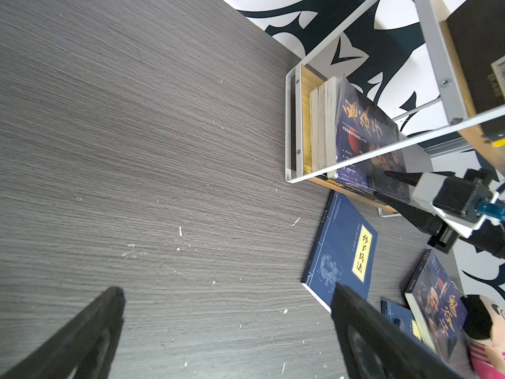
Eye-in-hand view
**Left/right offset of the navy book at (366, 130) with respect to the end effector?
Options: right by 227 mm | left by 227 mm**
right by 227 mm

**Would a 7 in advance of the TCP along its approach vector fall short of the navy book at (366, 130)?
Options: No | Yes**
Yes

